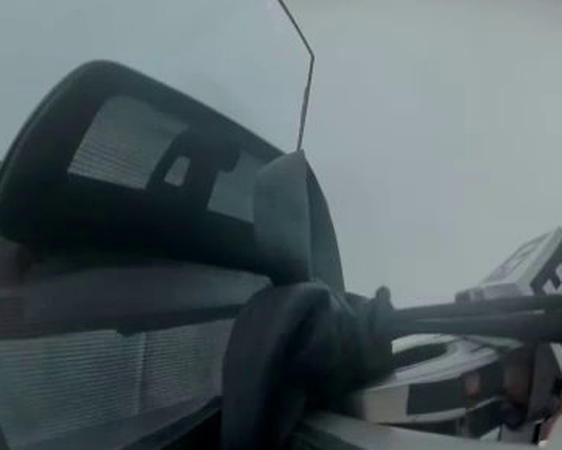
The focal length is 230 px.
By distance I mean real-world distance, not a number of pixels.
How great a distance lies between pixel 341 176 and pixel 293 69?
1.272 feet

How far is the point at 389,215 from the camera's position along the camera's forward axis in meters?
0.790

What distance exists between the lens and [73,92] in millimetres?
130

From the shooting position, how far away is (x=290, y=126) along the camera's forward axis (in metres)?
0.715

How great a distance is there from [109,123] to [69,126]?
0.037 metres

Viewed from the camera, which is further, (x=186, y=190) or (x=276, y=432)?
(x=186, y=190)

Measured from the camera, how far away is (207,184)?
26.8cm

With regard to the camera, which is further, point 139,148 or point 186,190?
point 186,190

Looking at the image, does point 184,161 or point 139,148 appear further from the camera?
point 184,161

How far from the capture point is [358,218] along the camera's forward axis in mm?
821

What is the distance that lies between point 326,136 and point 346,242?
0.417 m

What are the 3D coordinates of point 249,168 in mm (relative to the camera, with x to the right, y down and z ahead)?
(-39, -73, 306)

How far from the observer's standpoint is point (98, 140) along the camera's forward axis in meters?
0.162

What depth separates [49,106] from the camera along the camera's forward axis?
0.115 m

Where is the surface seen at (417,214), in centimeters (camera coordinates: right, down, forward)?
(45.2, -5.1, 76.0)

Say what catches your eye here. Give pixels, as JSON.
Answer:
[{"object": "mesh office chair", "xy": [53, 351]}]

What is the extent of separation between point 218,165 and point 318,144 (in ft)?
2.402

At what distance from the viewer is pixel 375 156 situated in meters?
0.849
